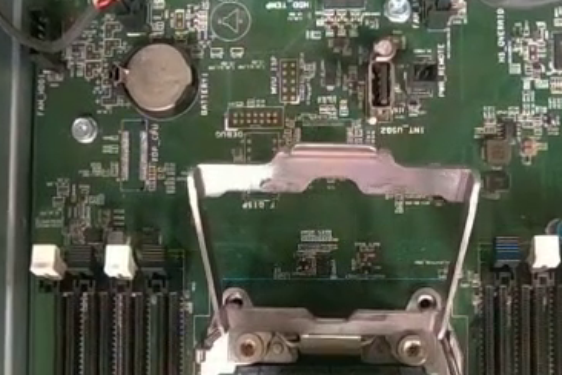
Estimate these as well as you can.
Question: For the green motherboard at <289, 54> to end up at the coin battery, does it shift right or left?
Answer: left

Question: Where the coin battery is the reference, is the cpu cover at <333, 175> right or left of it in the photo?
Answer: right

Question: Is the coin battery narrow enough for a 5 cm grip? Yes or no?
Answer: yes

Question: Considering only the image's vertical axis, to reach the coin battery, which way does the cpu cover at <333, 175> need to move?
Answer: up

